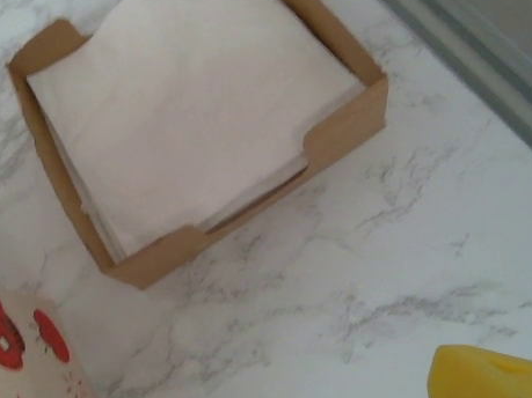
Q: from the fingertips, is the brown box @ (x=343, y=134) under 360 millimetres away
a) No
b) Yes
A: b
